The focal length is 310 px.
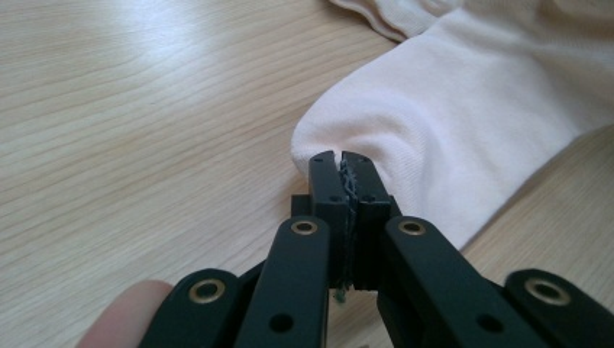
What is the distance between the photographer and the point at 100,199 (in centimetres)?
11.9

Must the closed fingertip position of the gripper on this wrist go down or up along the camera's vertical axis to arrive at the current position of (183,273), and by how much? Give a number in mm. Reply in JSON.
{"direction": "down", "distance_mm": 28}

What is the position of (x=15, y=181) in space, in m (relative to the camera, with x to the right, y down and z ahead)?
(-0.110, 0.003, 0.117)

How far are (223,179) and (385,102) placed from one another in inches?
2.85

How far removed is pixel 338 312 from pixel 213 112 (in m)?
0.103

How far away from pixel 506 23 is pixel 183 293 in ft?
0.709

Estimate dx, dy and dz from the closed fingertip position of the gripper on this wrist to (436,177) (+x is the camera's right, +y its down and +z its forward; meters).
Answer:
(0.044, -0.005, 0.018)

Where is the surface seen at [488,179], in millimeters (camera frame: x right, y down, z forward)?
(83, 3, 141)

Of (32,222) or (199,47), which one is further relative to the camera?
(199,47)

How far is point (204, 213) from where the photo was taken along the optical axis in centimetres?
12.2

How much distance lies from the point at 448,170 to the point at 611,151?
12.0cm

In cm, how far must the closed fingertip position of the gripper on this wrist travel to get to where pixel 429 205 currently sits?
3.8

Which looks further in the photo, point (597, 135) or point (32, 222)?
point (597, 135)

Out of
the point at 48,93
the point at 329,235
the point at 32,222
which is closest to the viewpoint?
the point at 329,235

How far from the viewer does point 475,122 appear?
161mm

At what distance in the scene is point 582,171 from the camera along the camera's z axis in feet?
0.545

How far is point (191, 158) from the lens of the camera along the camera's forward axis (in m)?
0.134

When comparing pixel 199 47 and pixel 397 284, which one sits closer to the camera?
pixel 397 284

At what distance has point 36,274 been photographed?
102 mm

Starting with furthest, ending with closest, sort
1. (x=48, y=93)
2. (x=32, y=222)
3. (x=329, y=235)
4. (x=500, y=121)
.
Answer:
(x=500, y=121) > (x=48, y=93) > (x=32, y=222) > (x=329, y=235)

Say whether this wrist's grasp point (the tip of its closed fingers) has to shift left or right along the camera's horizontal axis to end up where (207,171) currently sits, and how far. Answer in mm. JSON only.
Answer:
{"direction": "left", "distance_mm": 52}

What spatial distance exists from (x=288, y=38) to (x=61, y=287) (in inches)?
6.38

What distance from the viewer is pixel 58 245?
0.108 m

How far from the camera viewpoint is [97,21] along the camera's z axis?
17.0 centimetres

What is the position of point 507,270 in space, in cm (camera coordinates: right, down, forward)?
(8.4, 4.0, 12.9)

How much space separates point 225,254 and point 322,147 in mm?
53

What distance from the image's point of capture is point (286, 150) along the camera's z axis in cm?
14.4
